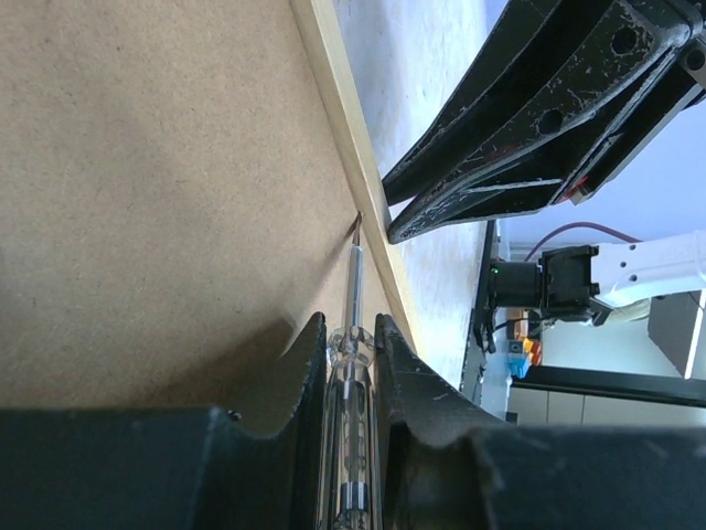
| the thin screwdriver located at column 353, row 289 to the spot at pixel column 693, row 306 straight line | 118.9cm |
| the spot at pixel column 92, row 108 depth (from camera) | 8.3cm |
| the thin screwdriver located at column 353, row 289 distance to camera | 16.1cm |
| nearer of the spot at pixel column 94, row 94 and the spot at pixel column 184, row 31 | the spot at pixel column 94, row 94 |
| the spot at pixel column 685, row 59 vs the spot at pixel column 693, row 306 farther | the spot at pixel column 693, row 306 |
